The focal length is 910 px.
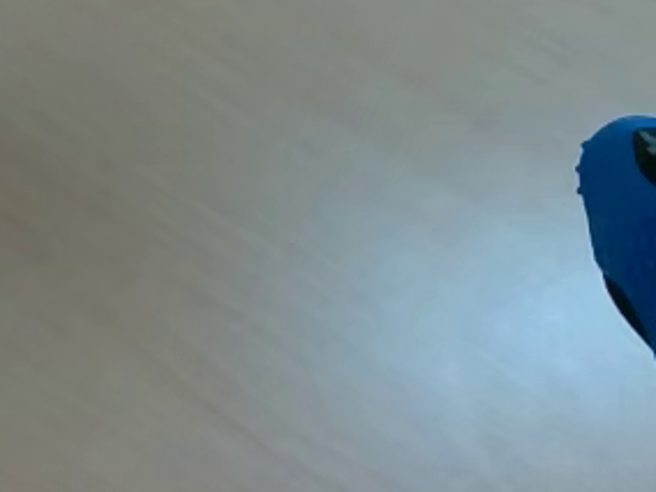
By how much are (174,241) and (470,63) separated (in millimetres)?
136

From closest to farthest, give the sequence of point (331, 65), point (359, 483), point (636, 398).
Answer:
point (359, 483) → point (636, 398) → point (331, 65)

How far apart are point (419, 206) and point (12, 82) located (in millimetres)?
155

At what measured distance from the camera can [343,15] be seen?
1.154 feet

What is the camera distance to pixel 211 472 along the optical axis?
287 mm

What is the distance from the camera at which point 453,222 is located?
1.076 feet

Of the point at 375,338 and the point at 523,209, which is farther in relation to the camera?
the point at 523,209

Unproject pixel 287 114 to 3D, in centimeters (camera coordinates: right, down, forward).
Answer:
(-1.5, -4.9, 33.3)

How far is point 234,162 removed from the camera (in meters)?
0.323

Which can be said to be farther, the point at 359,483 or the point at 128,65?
the point at 128,65

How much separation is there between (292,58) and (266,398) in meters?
0.128

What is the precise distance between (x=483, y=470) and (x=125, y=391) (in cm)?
11.6

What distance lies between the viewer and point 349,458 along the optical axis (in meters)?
0.295

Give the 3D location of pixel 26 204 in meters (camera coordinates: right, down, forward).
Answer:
(-0.103, -0.014, 0.307)

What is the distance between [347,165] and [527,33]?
98 mm

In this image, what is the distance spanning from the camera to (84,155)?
12.43 inches

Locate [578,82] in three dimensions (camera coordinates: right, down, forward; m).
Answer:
(0.099, -0.065, 0.357)

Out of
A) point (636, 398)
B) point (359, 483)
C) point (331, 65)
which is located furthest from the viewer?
point (331, 65)

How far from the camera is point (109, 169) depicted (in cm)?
31.5

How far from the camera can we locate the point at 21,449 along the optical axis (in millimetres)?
281

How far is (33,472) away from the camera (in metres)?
0.279

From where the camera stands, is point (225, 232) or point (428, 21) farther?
point (428, 21)
